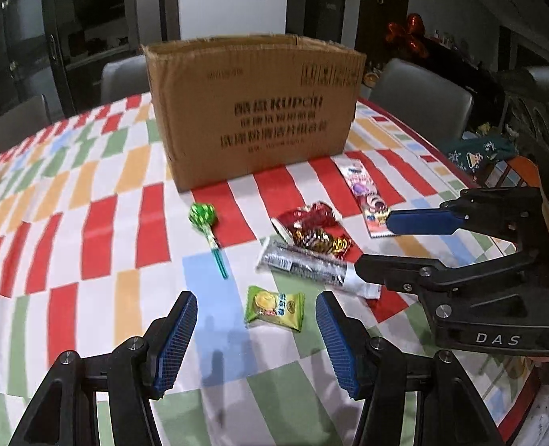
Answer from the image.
sensor-to-pixel (x=228, y=250) distance = 21.3 cm.
sensor-to-pixel (x=381, y=44) distance = 195.3 cm.
sensor-to-pixel (x=397, y=226) distance = 16.8 cm.
sensor-to-pixel (x=171, y=366) distance = 7.4 cm.
sensor-to-pixel (x=53, y=289) distance = 16.0 cm.
